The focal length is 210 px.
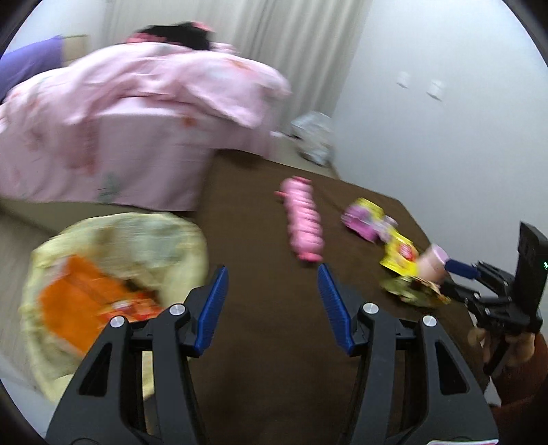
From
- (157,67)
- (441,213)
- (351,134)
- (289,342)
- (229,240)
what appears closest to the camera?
(289,342)

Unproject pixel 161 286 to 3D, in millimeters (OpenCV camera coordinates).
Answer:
(-116, 71, 193)

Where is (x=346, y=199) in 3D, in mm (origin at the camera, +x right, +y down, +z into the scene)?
(150, -38, 399)

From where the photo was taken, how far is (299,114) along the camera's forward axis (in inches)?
78.35

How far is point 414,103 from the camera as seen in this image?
0.787 meters

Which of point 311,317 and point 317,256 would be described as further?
point 317,256

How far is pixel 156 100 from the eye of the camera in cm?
35.5

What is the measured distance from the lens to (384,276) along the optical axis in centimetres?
27.2

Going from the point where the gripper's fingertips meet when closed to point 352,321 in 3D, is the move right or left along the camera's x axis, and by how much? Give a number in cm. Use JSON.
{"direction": "right", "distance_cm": 3.2}

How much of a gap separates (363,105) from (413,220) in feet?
4.080

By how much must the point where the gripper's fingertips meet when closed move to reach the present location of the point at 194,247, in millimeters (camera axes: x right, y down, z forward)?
(-76, -6, 67)

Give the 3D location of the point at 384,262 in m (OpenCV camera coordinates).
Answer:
(0.178, 0.068, 0.294)

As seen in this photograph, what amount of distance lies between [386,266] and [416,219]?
0.704 m

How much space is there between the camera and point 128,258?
19.1 cm

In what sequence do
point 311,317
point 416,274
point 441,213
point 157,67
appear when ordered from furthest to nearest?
point 441,213 → point 157,67 → point 416,274 → point 311,317

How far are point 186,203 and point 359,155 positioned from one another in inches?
50.44

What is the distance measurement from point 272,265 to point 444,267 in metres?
0.240

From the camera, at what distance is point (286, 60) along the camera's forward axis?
1.606m

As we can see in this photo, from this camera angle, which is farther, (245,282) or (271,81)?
(271,81)

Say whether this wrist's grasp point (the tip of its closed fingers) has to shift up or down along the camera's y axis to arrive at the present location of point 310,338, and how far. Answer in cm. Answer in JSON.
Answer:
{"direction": "down", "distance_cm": 7.9}

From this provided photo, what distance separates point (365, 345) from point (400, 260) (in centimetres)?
30.1

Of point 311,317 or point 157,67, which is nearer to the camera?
point 311,317

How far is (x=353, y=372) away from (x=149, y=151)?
1.670ft

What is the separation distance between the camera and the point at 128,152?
37.8 centimetres

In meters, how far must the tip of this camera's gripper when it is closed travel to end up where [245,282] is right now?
0.078

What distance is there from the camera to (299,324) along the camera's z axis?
183mm

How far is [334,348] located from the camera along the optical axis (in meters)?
0.171
